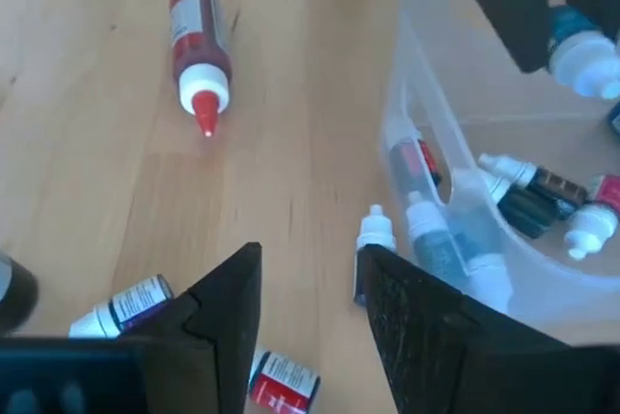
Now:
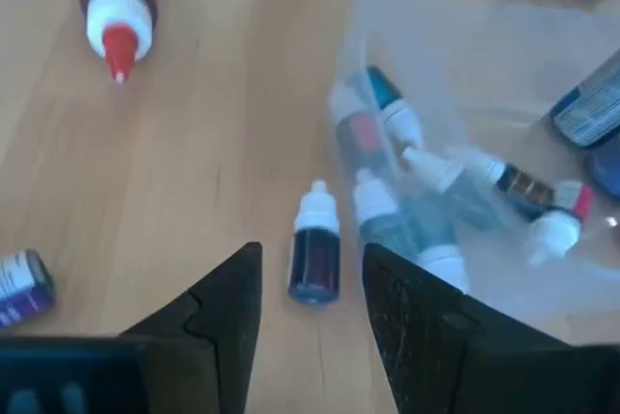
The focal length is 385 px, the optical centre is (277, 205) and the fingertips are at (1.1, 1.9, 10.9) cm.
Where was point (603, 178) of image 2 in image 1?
out of view
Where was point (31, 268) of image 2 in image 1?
[162, 288]
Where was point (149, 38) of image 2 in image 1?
[227, 97]
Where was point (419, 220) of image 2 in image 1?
[464, 232]
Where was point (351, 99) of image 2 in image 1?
[401, 125]
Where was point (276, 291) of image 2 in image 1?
[343, 300]
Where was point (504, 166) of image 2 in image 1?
[534, 170]
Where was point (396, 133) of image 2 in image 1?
[443, 153]
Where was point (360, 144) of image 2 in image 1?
[409, 168]
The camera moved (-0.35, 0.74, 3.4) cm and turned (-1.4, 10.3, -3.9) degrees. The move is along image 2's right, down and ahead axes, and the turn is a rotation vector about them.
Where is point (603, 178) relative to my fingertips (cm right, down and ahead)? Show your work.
Same point in image 1: out of view, so can't triangulate
Depth by eye ≈ 19.7 cm
Right of the camera ≈ 16.9 cm
Down from the camera ≈ -1.4 cm
Offset = (right, down, depth) - fingertips = (16.9, -1.4, 19.7) - (1.1, 1.9, 10.9) = (15.8, -3.3, 8.8) cm
Would closing now pinch that exact spot? no
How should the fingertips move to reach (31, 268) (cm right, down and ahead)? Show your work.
Same point in image 1: (162, 288)
Lens distortion: small
Without the rotation = (162, 288) rotated by (1.4, -10.3, 3.9) degrees = (77, 273)
Parallax in x = 77 - 31 = 46 px
Pixels from centre = 77 - 277 = -200 px
Depth = (focal length × move right - pixels from centre × move ahead) / parallax = (385 × (-0.35) - (-200) × 3.4) / 46 = (-134.75 - (-680)) / 46 = 545.25 / 46 = 11.9 cm
Right of the camera = (x - centre x) × depth / focal length = (31 - 277) × 11.9 / 385 = -7.6 cm
Down from the camera = (y - centre y) × depth / focal length = (268 - 205) × 11.9 / 385 = 1.9 cm
Offset = (right, down, depth) - fingertips = (-7.6, 1.9, 11.9) - (1.1, 1.9, 10.9) = (-8.7, 0.0, 1.0) cm
Would closing now pinch that exact spot? no
